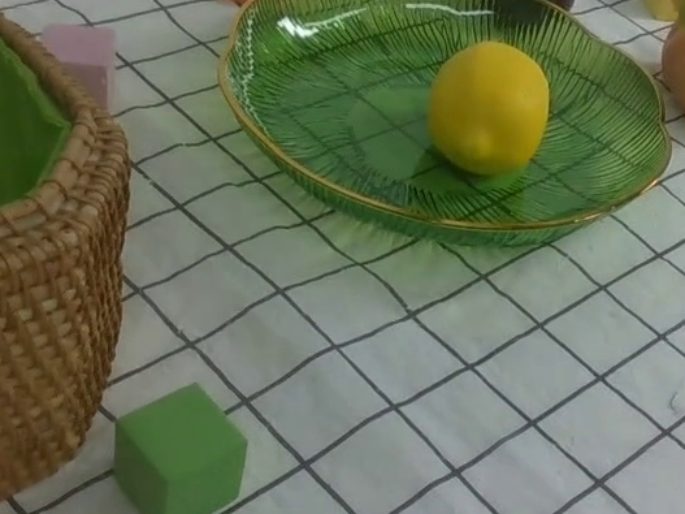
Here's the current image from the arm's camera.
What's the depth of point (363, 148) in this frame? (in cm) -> 66.7 cm
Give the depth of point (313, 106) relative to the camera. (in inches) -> 27.0 in
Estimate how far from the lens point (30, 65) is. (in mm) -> 449 mm
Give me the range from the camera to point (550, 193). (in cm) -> 64.0 cm
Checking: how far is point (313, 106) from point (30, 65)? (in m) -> 0.257 m
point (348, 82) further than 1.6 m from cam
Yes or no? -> no
